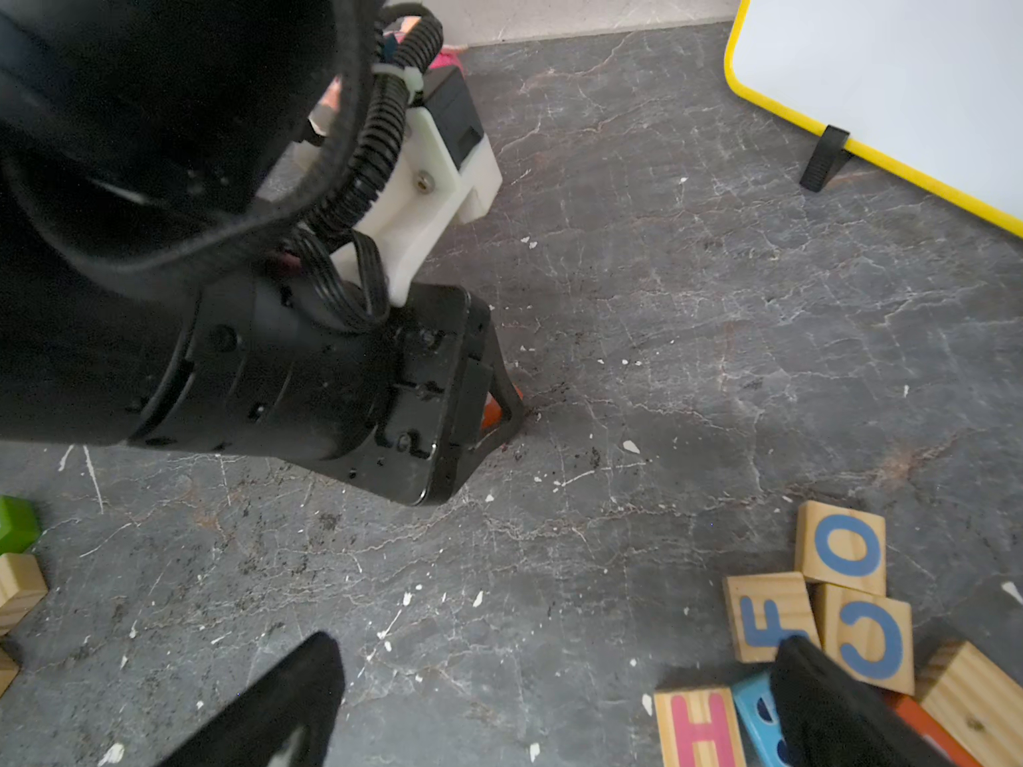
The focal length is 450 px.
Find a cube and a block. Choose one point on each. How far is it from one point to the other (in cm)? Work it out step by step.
Cube: pixel (841, 546), depth ≈ 18.3 cm
Block: pixel (996, 720), depth ≈ 15.4 cm
Offset across the image ≈ 5.9 cm
Depth offset = 18.3 - 15.4 = 2.9 cm
Distance = √(offset across the image² + depth offset²) = √(5.9² + 2.9²) = 6.6 cm
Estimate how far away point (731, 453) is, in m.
0.220
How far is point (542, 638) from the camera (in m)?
0.202
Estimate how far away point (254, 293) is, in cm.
10.6
